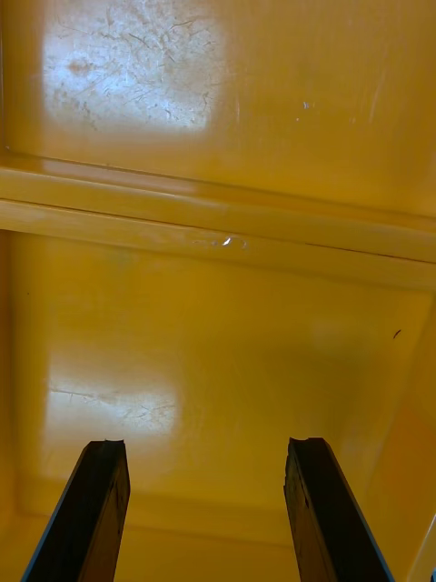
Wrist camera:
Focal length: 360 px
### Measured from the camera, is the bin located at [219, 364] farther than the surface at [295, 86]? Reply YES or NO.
YES.

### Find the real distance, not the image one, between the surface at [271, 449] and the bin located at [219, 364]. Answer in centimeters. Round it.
9 cm.

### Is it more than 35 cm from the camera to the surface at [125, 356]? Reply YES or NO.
NO.

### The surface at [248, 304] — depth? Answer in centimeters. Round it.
25 cm.

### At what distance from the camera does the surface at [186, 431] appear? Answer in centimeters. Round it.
29 cm.

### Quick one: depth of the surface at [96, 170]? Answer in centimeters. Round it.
22 cm.

